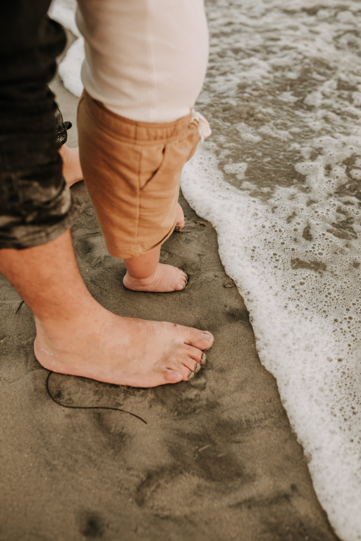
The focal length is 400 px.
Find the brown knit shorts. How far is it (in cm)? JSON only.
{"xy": [132, 174], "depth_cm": 55.6}
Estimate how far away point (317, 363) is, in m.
0.769
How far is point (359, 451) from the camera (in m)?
0.674
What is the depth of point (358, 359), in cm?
77.4
